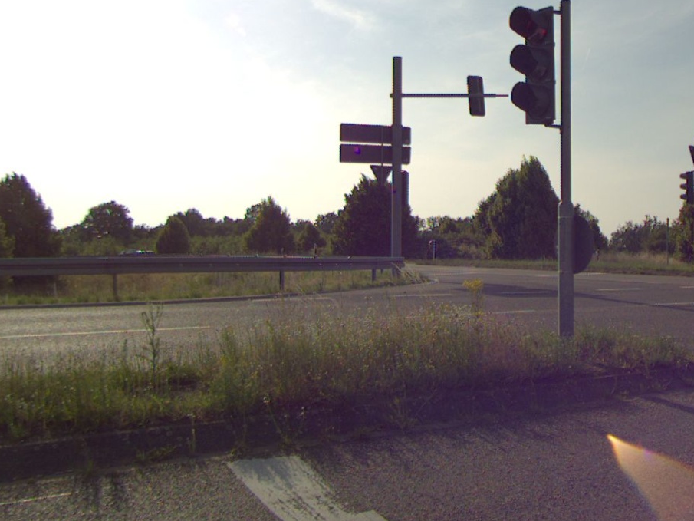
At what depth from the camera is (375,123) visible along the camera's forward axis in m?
26.1

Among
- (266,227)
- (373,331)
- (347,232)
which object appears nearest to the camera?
(373,331)

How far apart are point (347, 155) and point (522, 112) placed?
18514 mm

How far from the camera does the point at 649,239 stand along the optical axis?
66672mm

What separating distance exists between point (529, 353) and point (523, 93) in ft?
8.55

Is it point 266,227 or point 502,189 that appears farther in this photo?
point 266,227

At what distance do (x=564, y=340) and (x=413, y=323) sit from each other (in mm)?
1482

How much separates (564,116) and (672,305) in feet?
24.4

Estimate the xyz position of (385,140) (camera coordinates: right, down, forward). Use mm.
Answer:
(1385, -4003, 25972)

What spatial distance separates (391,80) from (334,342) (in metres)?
20.6

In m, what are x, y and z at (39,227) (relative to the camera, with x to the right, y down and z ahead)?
(-21.85, -2.33, 57.13)

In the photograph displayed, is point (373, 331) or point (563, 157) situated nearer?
point (373, 331)

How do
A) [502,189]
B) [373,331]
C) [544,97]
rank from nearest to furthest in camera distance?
[373,331] < [544,97] < [502,189]

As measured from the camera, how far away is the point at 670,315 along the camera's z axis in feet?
39.1

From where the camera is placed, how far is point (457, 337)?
660 cm

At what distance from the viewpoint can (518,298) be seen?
1494 centimetres

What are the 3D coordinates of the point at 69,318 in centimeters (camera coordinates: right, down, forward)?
(-396, 79, 1150)

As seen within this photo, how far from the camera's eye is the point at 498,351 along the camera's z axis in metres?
6.77

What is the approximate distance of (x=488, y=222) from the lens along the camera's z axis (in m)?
56.1

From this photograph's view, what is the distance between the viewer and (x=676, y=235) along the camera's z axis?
45961 mm

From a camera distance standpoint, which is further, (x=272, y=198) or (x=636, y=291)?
(x=272, y=198)

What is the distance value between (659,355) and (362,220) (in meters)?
57.4

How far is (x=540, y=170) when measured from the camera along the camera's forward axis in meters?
55.9
